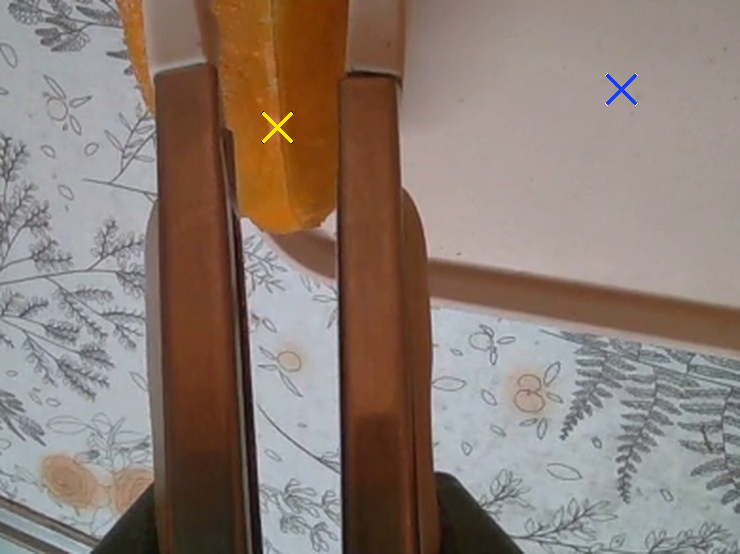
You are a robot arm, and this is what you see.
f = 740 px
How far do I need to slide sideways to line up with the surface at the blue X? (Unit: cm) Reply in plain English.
Compared with the fingertips, the surface at the blue X sits off to the side by 8.1 centimeters right.
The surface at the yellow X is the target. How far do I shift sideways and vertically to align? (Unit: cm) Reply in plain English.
Getting the TCP in line with the surface at the yellow X takes 0.3 centimeters left and 3.2 centimeters up.
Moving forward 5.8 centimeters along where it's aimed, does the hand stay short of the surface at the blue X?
yes
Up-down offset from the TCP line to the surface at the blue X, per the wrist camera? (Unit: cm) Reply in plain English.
In the wrist view, the vertical jog that puts the tool tip in line with the surface at the blue X is 2.9 centimeters up.
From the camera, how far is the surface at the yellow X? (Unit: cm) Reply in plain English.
The surface at the yellow X appears at a camera distance of 13.9 centimeters.
